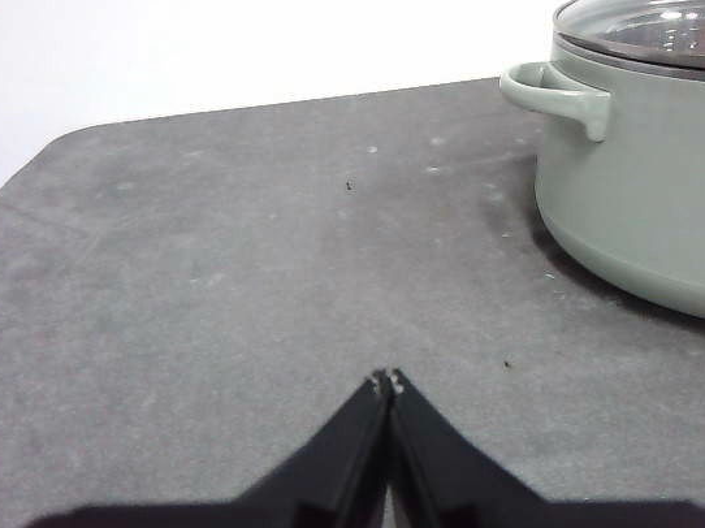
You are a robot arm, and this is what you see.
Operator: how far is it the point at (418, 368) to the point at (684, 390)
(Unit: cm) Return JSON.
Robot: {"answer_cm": 12.8}
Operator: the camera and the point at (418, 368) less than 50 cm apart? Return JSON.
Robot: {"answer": true}
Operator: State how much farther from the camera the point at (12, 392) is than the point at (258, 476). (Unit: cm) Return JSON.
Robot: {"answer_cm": 7.1}
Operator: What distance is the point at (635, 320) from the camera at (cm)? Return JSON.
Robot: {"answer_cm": 31.8}
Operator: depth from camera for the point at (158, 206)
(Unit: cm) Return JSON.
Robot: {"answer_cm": 52.5}
